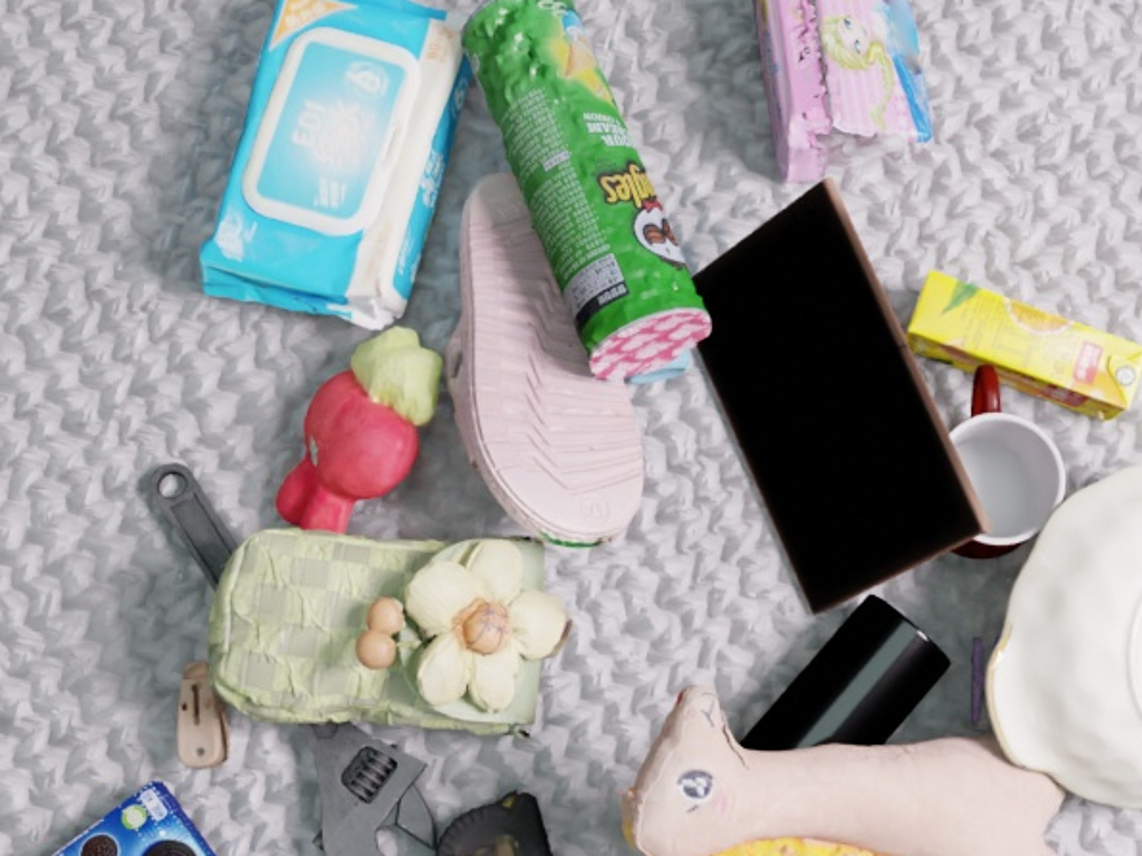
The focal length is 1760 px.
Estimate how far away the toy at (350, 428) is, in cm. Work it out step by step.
Edges: (403, 327), (323, 532)
Physical span ≈ 12.4 cm
Span in the image = √((403 − 323)² + (532 − 327)²) = 220 px
Distance = focal length × physical span ÷ span in the image = 1760 × 12.4 ÷ 220 = 99.2 cm
